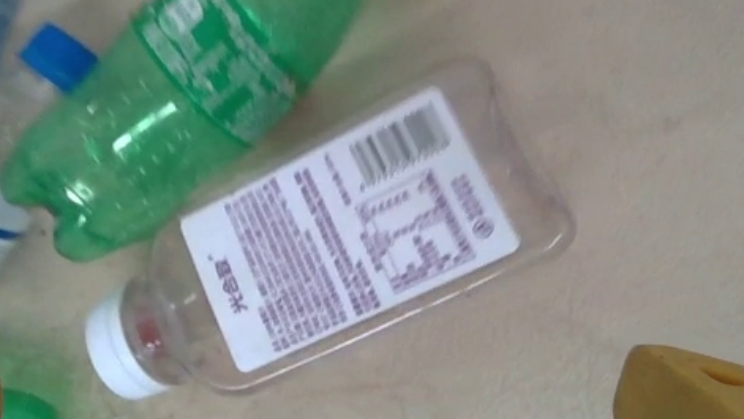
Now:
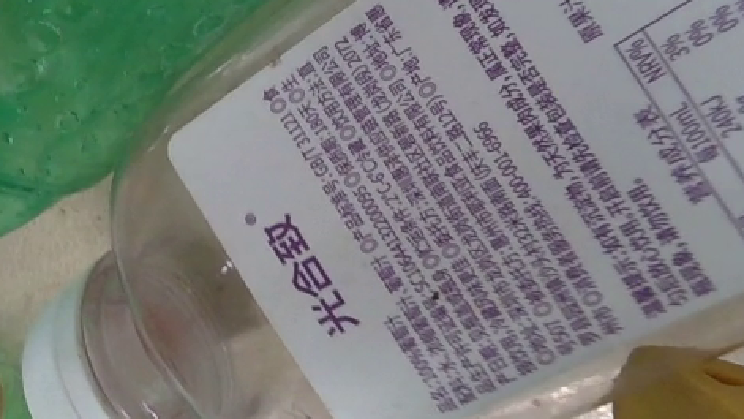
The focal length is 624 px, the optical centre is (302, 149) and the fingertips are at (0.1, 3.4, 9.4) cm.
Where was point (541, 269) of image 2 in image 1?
[321, 292]
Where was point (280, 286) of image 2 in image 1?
[217, 289]
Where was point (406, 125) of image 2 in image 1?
[278, 227]
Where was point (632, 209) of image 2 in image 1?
[356, 271]
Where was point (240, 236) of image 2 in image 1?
[205, 265]
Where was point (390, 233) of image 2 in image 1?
[266, 270]
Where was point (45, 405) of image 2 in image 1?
[99, 351]
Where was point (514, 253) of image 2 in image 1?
[312, 285]
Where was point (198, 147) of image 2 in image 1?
[193, 225]
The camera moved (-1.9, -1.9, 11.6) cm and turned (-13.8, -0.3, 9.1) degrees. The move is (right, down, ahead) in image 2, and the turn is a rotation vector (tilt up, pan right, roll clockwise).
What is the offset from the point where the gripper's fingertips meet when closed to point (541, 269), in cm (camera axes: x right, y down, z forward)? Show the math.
Match in image 1: (321, 292)
Lens distortion: small
Corrected for the turn = (321, 292) rotated by (13.8, 0.3, -9.1) degrees = (334, 135)
Disparity in x = 334 - 541 = -207 px
Pixels from centre = 334 - 302 = 32 px
Depth = (focal length × move right - pixels from centre × move ahead) / disparity = (624 × (-1.9) - 32 × 11.6) / (-207) = (-1185.6 - 371.2) / (-207) = -1556.8 / (-207) = 7.5 cm
Right of the camera = (x - centre x) × depth / focal length = (541 - 302) × 7.5 / 624 = 2.9 cm
Down from the camera = (y - centre y) × depth / focal length = (269 - 149) × 7.5 / 624 = 1.4 cm
Offset = (right, down, depth) - fingertips = (2.9, 1.4, 7.5) - (0.1, 3.4, 9.4) = (2.8, -2.0, -1.9) cm
Would closing now pinch that exact spot? no
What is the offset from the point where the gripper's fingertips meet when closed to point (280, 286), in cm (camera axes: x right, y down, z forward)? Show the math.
Match in image 1: (217, 289)
Lens distortion: small
Corrected for the turn = (217, 289) rotated by (13.8, 0.3, -9.1) degrees = (233, 148)
Disparity in y = 148 - 286 = -138 px
Pixels from centre = 148 - 149 = -1 px
Depth = (focal length × move down - pixels from centre × move ahead) / disparity = (624 × (-1.9) - (-1) × 11.6) / (-138) = (-1185.6 - (-11.6)) / (-138) = -1174 / (-138) = 8.5 cm
Right of the camera = (x - centre x) × depth / focal length = (280 - 302) × 8.5 / 624 = -0.3 cm
Down from the camera = (y - centre y) × depth / focal length = (286 - 149) × 8.5 / 624 = 1.9 cm
Offset = (right, down, depth) - fingertips = (-0.3, 1.9, 8.5) - (0.1, 3.4, 9.4) = (-0.4, -1.5, -0.9) cm
Would closing now pinch that exact spot? maybe
